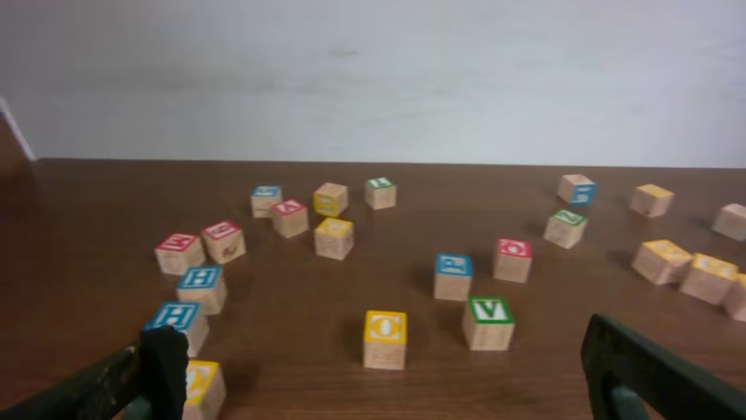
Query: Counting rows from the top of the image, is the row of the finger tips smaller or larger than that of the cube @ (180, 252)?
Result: larger
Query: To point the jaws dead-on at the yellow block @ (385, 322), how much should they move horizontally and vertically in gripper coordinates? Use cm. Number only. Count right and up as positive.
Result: [0.9, -13.4]
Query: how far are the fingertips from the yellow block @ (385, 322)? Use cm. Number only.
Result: 20.4
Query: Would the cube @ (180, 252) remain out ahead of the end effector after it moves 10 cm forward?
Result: yes
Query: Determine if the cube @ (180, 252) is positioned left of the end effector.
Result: yes
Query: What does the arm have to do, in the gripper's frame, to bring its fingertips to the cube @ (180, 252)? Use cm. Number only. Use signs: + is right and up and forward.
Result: [-19.2, -13.0, 24.6]
